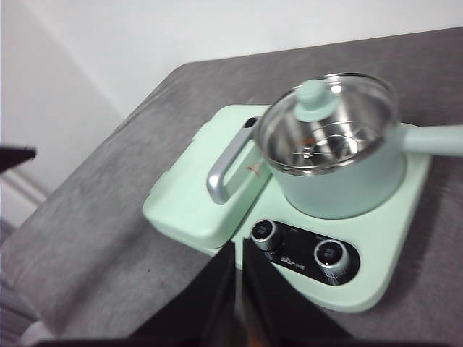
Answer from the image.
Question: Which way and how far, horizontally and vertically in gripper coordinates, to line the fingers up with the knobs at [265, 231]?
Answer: Right: 0.033 metres, down: 0.133 metres.

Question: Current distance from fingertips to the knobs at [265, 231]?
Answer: 0.267 metres.

